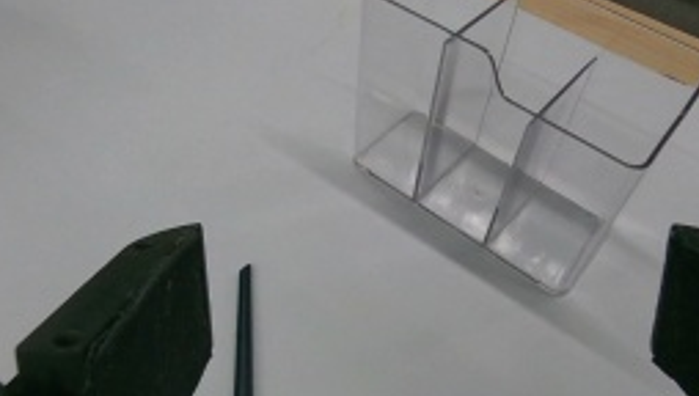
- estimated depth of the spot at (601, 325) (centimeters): 25.6
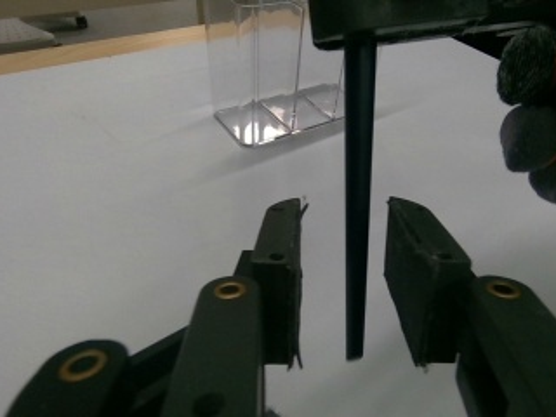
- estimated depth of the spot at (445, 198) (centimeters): 25.8
